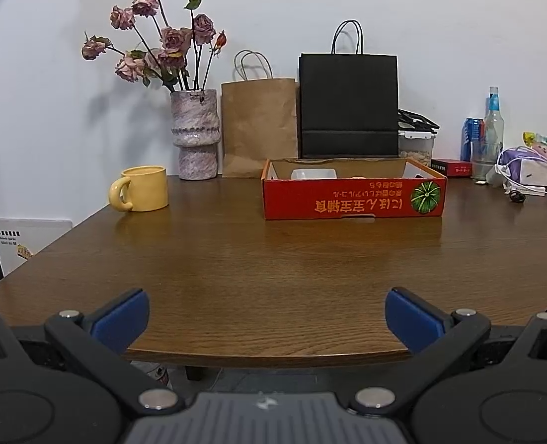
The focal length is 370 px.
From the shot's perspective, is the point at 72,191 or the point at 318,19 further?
the point at 72,191

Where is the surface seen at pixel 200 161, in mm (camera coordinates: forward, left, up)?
(959, 192, 158)

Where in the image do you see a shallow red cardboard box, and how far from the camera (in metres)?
(353, 199), 0.617 metres

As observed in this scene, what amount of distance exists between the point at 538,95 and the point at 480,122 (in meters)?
0.281

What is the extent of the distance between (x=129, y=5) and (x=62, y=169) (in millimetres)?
580

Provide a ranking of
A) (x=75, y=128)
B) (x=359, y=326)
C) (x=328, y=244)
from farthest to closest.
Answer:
(x=75, y=128) → (x=328, y=244) → (x=359, y=326)

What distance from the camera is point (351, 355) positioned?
0.297 m

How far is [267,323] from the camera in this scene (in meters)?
0.348

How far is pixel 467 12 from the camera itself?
2.870ft

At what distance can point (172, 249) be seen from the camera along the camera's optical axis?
0.522 meters

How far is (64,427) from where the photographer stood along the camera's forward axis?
47 mm

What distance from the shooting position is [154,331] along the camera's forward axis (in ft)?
1.086

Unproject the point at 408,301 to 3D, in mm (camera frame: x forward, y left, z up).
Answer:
(119, -46, -27)

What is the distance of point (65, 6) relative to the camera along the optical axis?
3.017ft

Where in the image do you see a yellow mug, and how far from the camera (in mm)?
[141, 188], 685 mm

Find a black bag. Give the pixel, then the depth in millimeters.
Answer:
[349, 107], 891 millimeters

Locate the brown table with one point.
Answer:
(295, 260)

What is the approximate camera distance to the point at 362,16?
2.981 feet

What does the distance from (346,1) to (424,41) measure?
25.6 cm

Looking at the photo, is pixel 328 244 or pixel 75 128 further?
pixel 75 128

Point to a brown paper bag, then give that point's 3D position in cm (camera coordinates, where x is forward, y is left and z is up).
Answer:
(258, 126), at (96.0, 3.9, 25.1)

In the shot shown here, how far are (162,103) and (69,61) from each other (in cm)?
36.8
